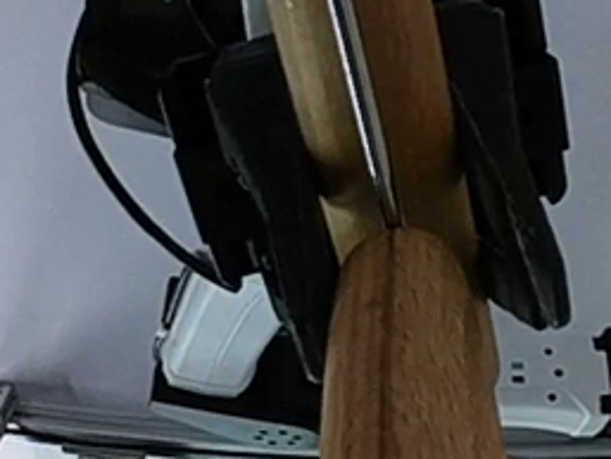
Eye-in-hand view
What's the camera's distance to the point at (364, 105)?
0.138 m.
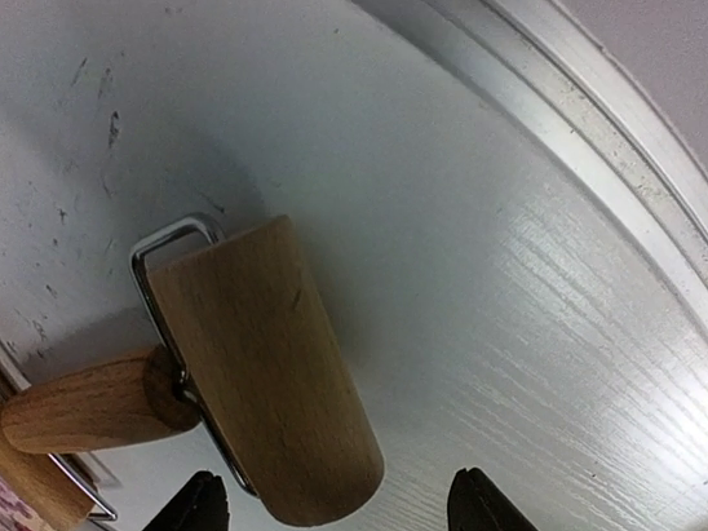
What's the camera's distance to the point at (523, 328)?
0.100 m.
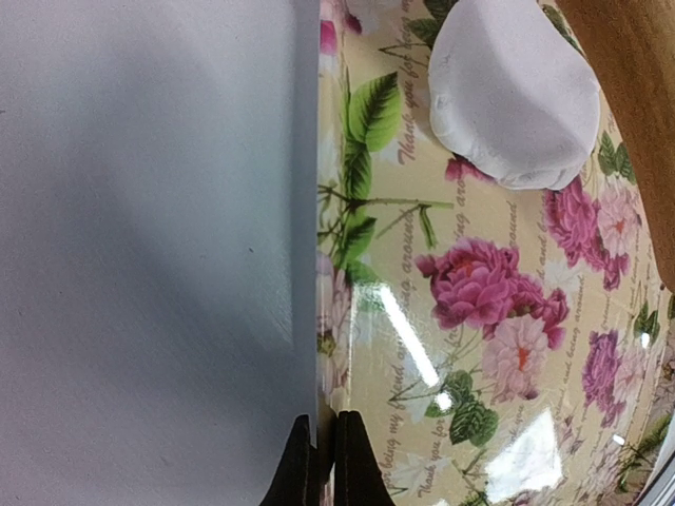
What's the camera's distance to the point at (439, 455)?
0.108 m.
